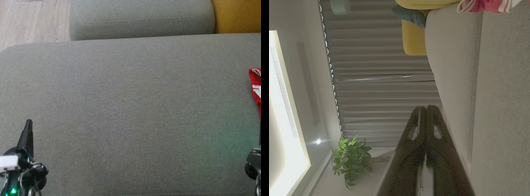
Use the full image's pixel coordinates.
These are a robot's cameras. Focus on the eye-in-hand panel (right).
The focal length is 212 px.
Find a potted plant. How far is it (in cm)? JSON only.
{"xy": [351, 160], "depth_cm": 388.4}
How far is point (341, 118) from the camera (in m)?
4.201
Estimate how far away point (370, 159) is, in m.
4.031
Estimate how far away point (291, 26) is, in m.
3.151
